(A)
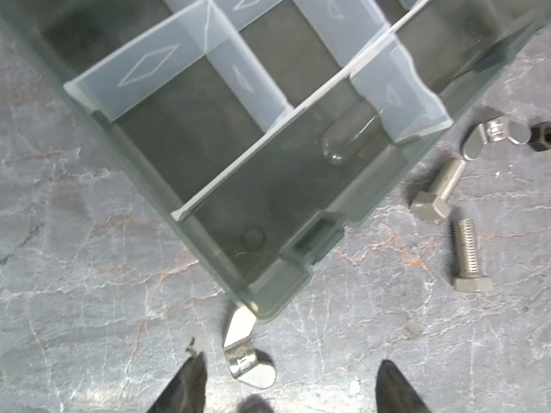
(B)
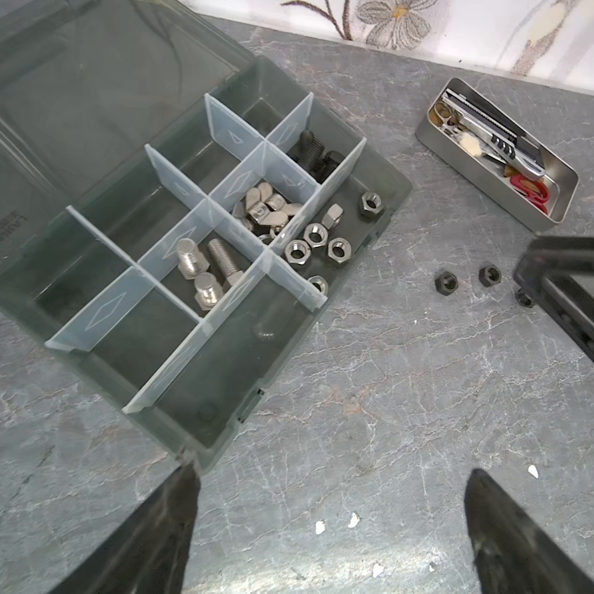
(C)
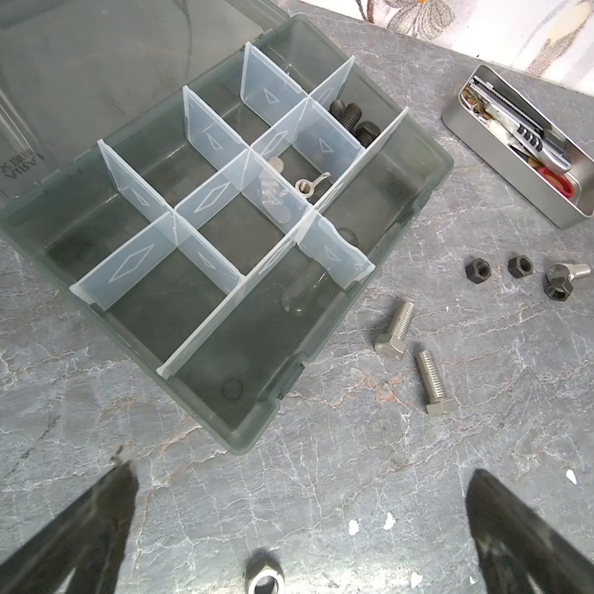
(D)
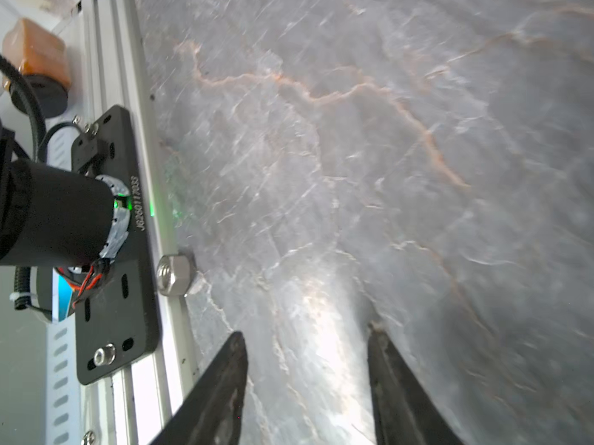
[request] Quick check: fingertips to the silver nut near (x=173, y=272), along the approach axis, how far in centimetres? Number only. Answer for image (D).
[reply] 7.9
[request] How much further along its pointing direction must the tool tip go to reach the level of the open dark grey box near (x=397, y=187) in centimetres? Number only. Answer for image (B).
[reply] 28.5
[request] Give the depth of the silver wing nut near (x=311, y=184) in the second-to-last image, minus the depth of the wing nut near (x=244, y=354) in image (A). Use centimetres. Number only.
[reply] 11.0
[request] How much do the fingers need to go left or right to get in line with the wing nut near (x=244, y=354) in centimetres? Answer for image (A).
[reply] left: 2.5
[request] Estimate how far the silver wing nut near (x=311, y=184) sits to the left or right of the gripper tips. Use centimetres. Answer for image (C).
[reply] right: 1.3
